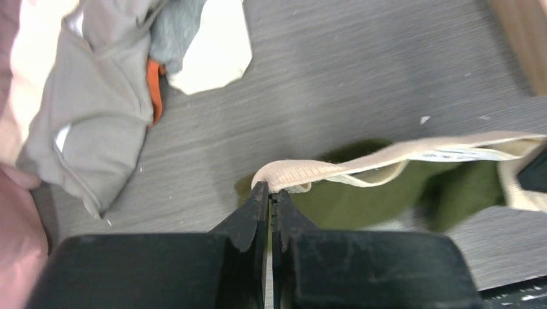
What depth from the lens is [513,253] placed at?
291mm

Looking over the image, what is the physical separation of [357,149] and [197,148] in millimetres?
174

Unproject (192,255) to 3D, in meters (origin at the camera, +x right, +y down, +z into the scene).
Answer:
(-0.009, 0.012, 0.033)

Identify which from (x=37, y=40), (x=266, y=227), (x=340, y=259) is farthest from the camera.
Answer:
(x=37, y=40)

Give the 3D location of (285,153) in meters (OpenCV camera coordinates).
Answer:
(0.013, -0.003, 0.304)

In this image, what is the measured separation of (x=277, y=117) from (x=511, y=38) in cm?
26.3

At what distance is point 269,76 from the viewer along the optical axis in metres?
0.307

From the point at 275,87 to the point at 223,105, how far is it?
2.40 inches

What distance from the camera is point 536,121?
295 millimetres

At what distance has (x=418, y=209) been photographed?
0.296m

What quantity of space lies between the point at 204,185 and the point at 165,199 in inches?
1.85

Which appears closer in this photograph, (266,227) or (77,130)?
(266,227)

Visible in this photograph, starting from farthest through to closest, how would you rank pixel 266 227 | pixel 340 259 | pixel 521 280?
pixel 521 280 → pixel 266 227 → pixel 340 259

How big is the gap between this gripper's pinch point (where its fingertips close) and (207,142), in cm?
17.6

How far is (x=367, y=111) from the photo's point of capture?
11.88 inches

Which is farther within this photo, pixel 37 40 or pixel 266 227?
pixel 37 40

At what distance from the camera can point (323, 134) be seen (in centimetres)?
30.3

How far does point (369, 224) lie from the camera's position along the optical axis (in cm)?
30.0

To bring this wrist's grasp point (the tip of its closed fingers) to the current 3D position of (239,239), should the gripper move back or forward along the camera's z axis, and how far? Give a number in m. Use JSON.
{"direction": "back", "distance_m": 0.074}

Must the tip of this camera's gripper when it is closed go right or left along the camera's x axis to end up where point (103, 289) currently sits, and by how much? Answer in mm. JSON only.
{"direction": "left", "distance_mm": 16}

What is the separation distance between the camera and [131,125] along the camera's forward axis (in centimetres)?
29.6

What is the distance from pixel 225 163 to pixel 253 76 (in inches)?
3.94

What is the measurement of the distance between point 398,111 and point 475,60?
0.329ft

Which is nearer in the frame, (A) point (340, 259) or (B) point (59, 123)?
(A) point (340, 259)

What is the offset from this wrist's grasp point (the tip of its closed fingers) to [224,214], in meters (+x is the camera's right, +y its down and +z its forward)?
(-0.051, 0.045, 0.155)

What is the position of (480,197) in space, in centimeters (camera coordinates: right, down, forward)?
(18.9, 3.8, 25.1)

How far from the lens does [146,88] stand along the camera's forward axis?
10.79 inches
